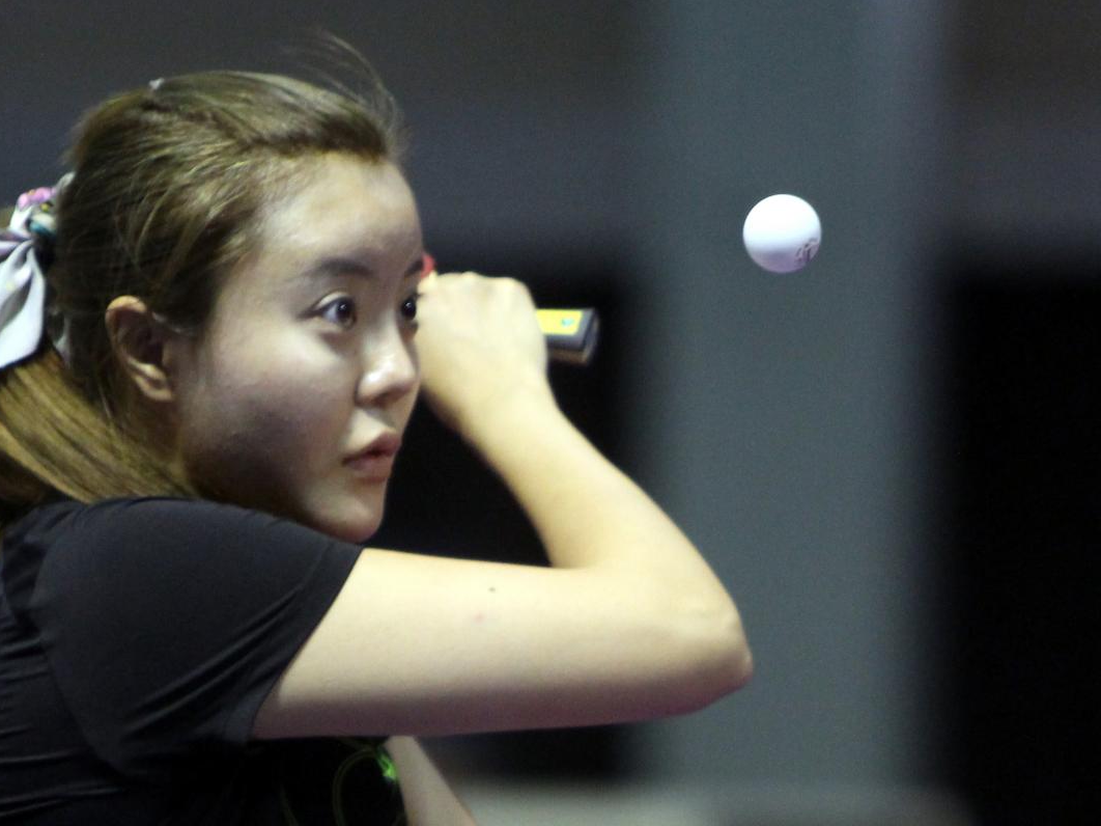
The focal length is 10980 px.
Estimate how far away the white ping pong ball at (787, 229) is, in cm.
478.8
